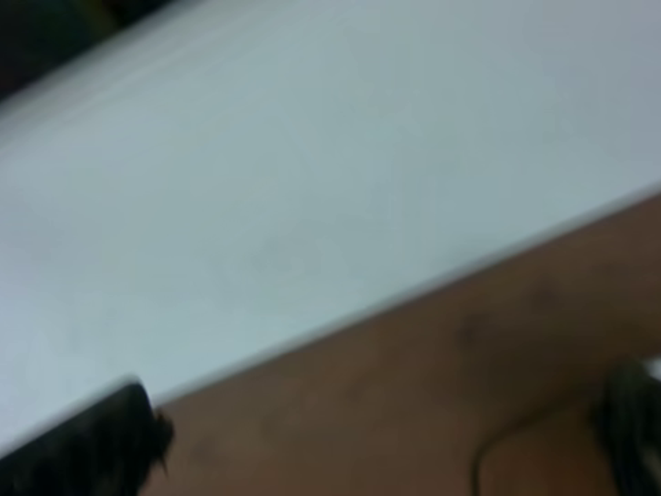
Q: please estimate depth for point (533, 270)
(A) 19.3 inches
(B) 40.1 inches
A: A
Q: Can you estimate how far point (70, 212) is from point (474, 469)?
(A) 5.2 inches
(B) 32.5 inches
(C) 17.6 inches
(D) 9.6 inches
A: C
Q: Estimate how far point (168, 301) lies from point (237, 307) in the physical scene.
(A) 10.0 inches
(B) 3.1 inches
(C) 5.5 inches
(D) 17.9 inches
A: B
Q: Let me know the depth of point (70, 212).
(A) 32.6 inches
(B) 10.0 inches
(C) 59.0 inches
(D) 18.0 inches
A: D
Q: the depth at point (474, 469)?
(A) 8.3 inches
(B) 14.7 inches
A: B
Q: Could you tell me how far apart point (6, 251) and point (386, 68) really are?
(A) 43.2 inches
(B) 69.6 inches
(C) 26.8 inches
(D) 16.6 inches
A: D
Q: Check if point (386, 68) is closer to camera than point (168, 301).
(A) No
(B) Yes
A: B
